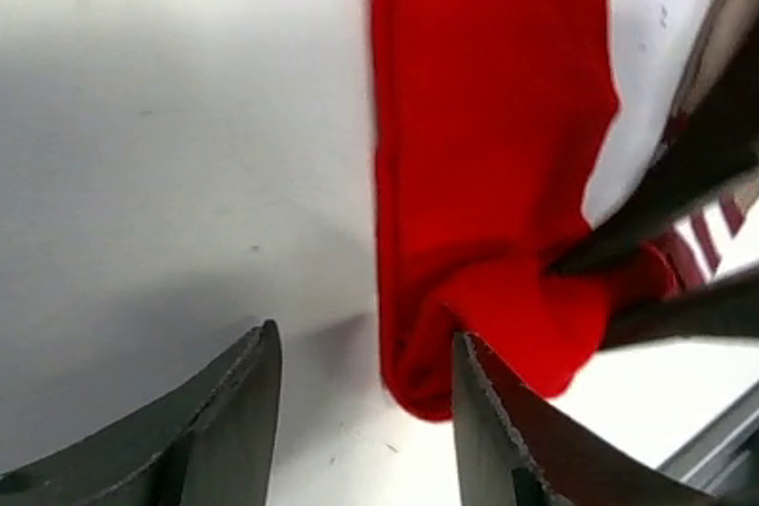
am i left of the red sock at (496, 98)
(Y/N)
Y
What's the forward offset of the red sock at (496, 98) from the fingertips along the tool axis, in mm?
71 mm
